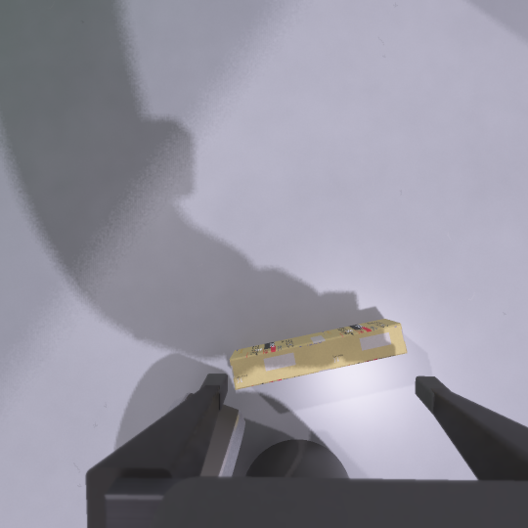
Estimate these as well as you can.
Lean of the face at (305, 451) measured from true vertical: 2 degrees
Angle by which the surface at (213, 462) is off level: 49 degrees
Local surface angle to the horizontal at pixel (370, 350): 0 degrees
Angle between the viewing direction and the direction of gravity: 4 degrees
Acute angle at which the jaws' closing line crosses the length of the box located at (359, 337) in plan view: 12 degrees
